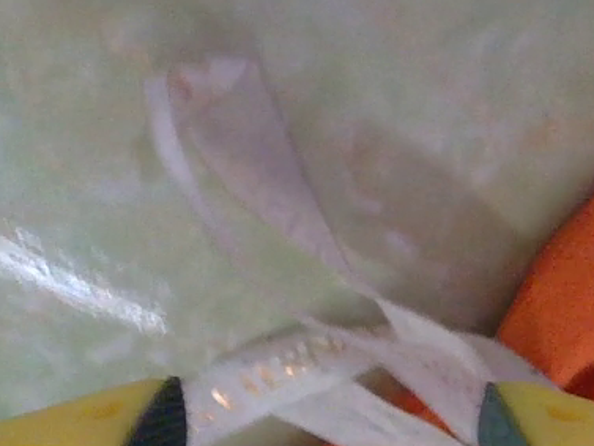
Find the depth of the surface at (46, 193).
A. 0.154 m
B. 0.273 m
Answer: A
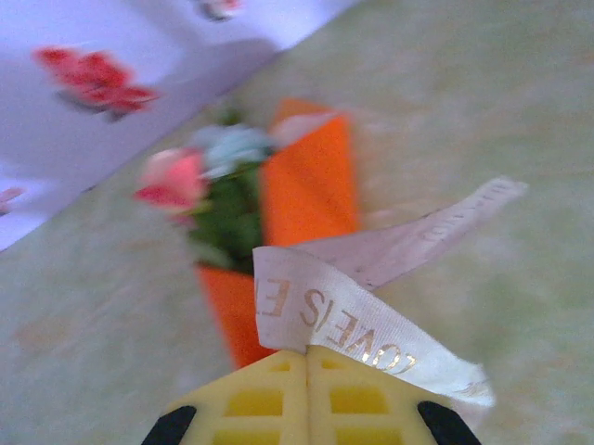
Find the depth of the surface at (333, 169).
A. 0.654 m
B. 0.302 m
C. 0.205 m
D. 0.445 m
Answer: B
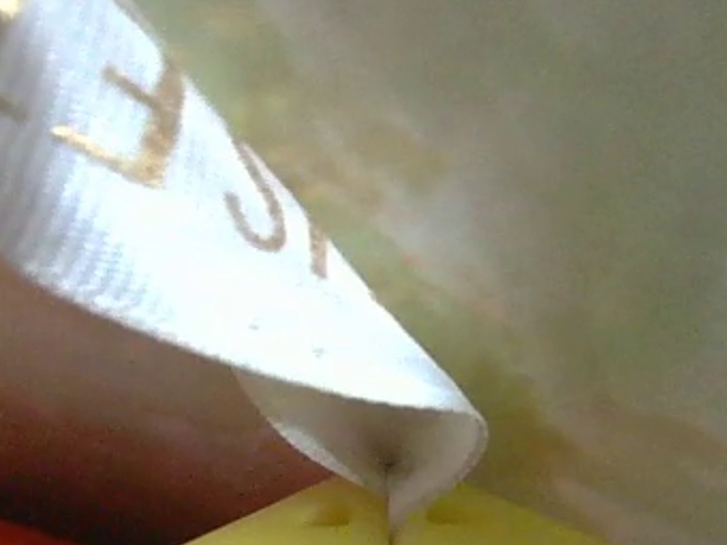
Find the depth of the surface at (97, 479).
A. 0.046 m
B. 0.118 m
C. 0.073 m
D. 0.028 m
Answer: B
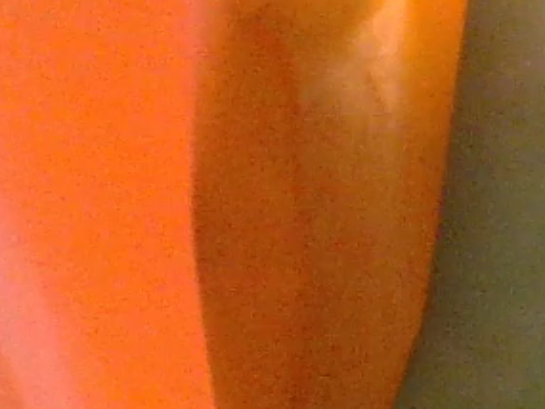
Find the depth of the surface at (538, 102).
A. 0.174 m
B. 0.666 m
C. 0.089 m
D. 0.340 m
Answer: C
